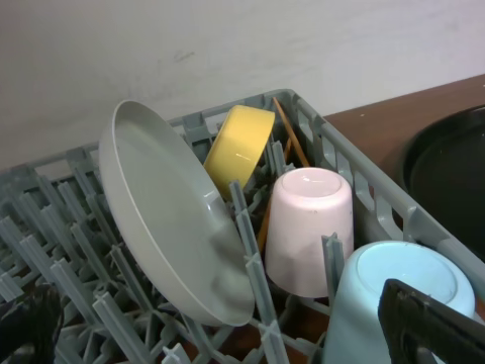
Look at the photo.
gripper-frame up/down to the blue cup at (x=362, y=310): 48 mm down.
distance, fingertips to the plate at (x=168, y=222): 185 mm.
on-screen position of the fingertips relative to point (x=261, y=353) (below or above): Above.
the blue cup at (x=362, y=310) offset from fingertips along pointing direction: 40 mm.
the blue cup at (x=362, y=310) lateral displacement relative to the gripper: 66 mm right.
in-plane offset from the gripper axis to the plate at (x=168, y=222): 45 mm left, 79 mm down.
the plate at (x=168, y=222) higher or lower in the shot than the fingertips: Higher.
